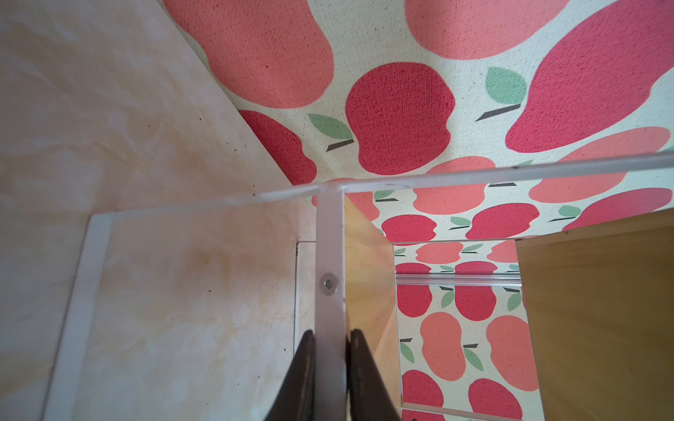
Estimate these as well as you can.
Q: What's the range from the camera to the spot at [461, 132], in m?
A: 0.317 m from the camera.
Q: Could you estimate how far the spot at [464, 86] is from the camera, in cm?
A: About 26.1 cm from the camera.
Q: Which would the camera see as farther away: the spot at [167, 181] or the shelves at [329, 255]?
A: The farther one is the spot at [167, 181].
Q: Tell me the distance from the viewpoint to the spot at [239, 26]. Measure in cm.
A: 21.8 cm, roughly.
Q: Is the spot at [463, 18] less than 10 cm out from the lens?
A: no
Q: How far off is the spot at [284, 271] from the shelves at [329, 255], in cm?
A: Estimated: 29.3 cm.
